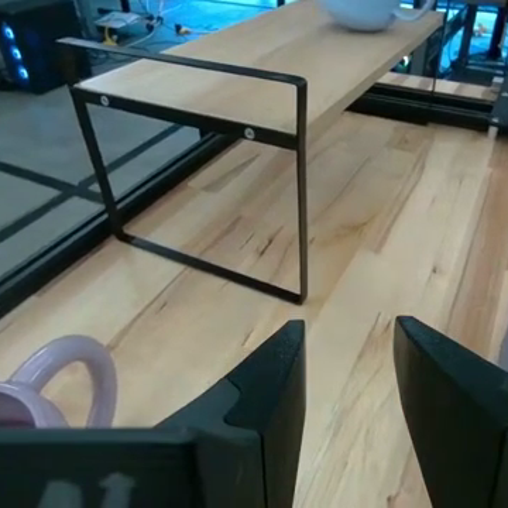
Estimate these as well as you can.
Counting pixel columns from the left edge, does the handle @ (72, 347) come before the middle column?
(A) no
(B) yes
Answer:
B
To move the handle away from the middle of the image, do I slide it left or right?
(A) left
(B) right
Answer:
A
